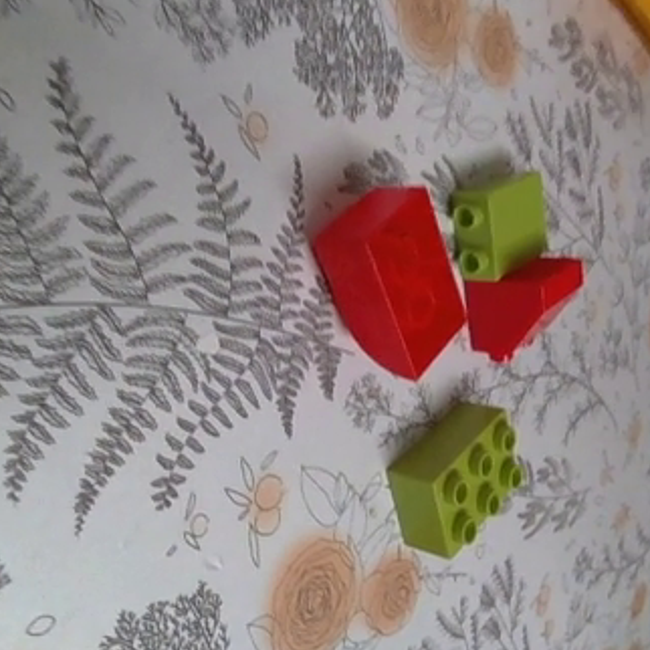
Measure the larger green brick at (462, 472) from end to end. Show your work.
Real span ≈ 5.3 cm
Edges: (402, 533), (510, 425)
Apparent span = √((510 − 402)² + (533 − 425)²) = 153 px
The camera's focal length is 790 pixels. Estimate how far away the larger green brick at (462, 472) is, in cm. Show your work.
Distance from the camera = focal length × real span / apparent span = 790 × 5.3 / 153 = 27.4 cm
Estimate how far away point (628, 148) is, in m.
0.389
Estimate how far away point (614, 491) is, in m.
0.413
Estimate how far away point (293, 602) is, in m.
0.233
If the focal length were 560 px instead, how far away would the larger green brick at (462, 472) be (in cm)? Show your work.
Distance from the camera = focal length × real span / apparent span = 560 × 5.3 / 153 = 19.4 cm
